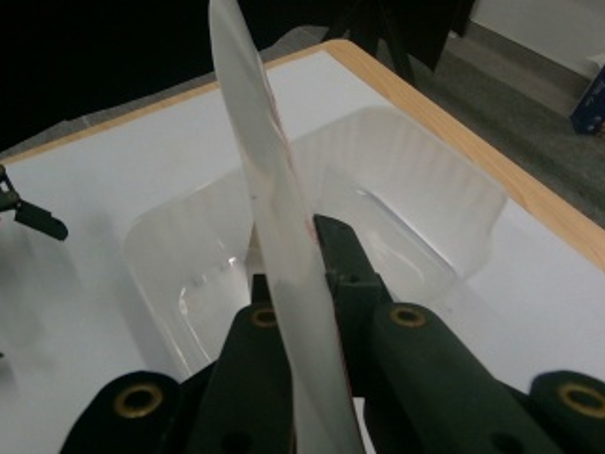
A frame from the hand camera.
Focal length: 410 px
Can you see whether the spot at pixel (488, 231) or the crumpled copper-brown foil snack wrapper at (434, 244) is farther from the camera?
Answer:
can't see any crumpled copper-brown foil snack wrapper
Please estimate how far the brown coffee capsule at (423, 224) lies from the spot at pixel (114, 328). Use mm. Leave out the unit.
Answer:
no brown coffee capsule in view
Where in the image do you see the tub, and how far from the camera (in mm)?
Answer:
(403, 218), 371mm
